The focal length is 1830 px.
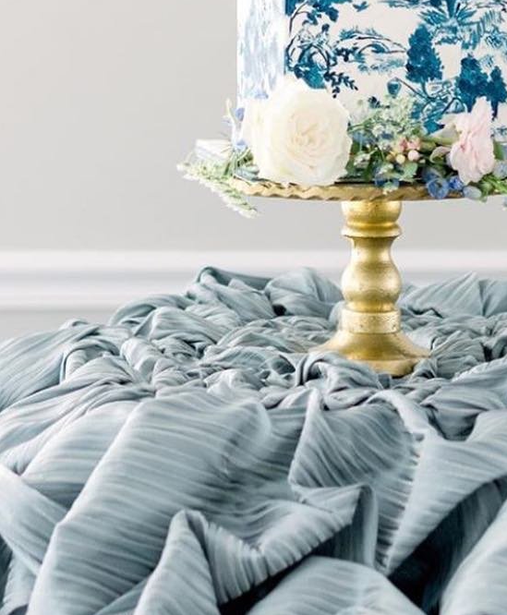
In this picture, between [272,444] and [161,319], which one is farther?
[161,319]

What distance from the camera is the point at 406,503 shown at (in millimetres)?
1389

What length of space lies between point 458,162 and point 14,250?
48.2 inches

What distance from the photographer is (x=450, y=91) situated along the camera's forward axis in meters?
1.64

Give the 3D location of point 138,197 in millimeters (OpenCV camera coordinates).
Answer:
(-167, -162, 2684)

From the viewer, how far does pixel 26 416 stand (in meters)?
1.57

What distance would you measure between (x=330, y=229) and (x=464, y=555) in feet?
4.42

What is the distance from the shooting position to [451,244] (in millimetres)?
2685

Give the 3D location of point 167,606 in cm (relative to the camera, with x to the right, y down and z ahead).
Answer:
(-6, 21, 130)

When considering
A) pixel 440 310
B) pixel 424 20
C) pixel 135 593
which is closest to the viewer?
pixel 135 593

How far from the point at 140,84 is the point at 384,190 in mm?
1083

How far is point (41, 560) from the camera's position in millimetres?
1370

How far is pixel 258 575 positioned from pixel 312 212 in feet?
4.54

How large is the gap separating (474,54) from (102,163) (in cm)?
112

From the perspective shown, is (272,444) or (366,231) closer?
(272,444)

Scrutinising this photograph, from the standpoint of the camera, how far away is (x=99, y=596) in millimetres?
1345

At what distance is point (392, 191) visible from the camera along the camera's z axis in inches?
64.3

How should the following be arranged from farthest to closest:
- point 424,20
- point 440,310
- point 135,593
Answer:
point 440,310
point 424,20
point 135,593

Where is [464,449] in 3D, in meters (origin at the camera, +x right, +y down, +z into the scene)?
(0.16, 0.11, 1.38)

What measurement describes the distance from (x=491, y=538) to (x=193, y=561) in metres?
0.21

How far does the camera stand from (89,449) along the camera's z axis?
1427mm

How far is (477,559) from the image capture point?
1289mm
